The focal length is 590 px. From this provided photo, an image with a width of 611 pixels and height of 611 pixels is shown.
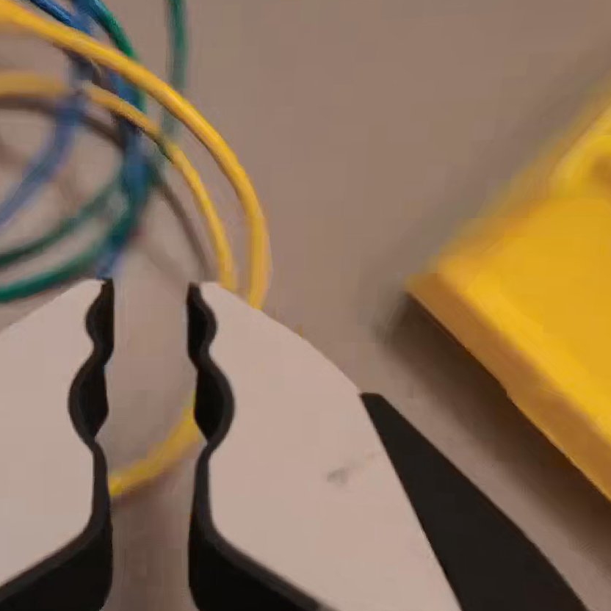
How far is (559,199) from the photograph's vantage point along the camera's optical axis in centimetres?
33.6

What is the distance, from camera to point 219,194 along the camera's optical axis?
272 mm

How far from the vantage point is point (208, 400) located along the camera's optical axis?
100 mm

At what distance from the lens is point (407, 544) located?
0.247 ft

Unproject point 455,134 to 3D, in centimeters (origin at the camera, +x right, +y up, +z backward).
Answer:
(6.6, 8.3, -32.5)

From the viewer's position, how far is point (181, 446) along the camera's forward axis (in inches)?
8.93

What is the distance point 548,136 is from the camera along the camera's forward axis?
34.5cm

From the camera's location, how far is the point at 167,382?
9.56 inches

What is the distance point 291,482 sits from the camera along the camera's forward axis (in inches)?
3.16

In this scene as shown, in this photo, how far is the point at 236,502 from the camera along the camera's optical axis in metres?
0.075
